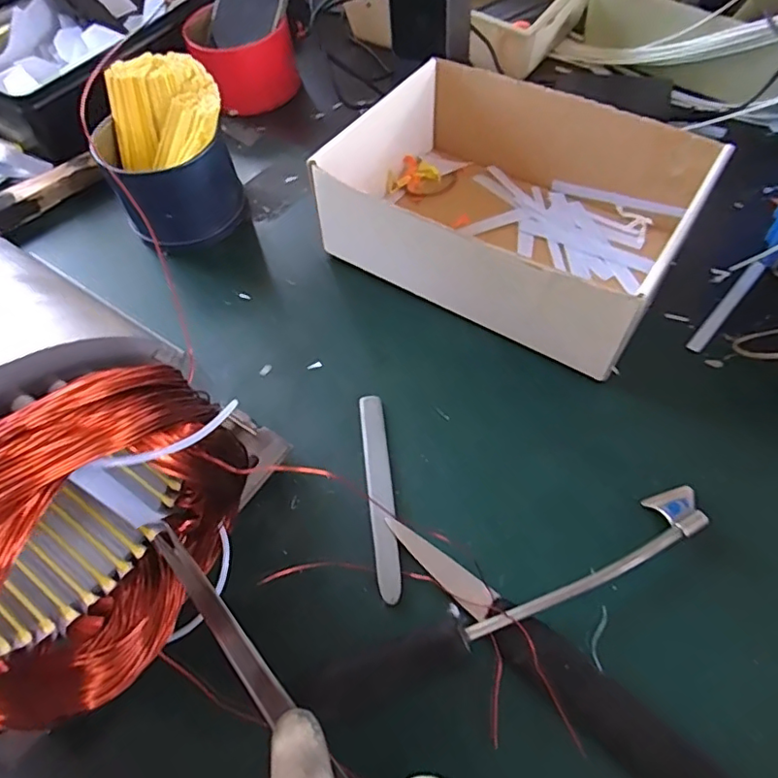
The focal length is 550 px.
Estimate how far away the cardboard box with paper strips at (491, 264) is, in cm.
41.0
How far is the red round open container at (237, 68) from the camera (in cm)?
56.0
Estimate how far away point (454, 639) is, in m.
0.28
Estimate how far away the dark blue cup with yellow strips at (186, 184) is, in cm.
44.3
